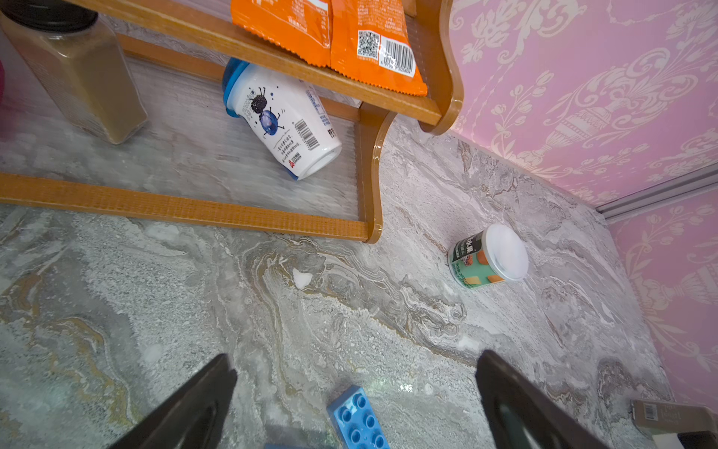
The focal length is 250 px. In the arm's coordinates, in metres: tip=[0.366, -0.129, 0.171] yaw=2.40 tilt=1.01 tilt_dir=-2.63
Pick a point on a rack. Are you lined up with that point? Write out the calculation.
Rack: pixel (175, 19)
Where the gripper would land if it went straight down: (276, 359)
Offset right in the picture ~ -0.098 m
Offset up in the picture ~ 0.144 m
Picture right, in the arm's axes = (cos(yaw), sin(yaw)) = (cos(2.40), sin(2.40)) = (-0.737, 0.675)
Picture up, in the arm's axes = (-sin(yaw), cos(yaw)) = (-0.675, -0.737)
Move = offset right * picture right + offset up * picture up = -0.098 * (-0.737, 0.675) + 0.144 * (-0.675, -0.737) = (-0.025, -0.172) m
Target = tip + move = (0.366, -0.129) + (-0.025, -0.172) = (0.341, -0.301) m
Distance to move = sqrt((-0.025)**2 + (-0.172)**2) = 0.174 m
Lined up (within 0.02 m)? 0.174 >= 0.02, so no
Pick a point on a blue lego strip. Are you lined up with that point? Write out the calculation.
Blue lego strip: pixel (357, 427)
Where the gripper would land if it went straight down: (276, 359)
Offset right in the picture ~ 0.069 m
Offset up in the picture ~ -0.048 m
Picture right, in the arm's axes = (cos(yaw), sin(yaw)) = (cos(2.40), sin(2.40)) = (-0.737, 0.675)
Picture up, in the arm's axes = (-sin(yaw), cos(yaw)) = (-0.675, -0.737)
Move = offset right * picture right + offset up * picture up = 0.069 * (-0.737, 0.675) + (-0.048) * (-0.675, -0.737) = (-0.018, 0.082) m
Target = tip + move = (0.366, -0.129) + (-0.018, 0.082) = (0.348, -0.047) m
Distance to move = sqrt((-0.018)**2 + 0.082**2) = 0.084 m
Lined up (within 0.02 m)? 0.084 >= 0.02, so no
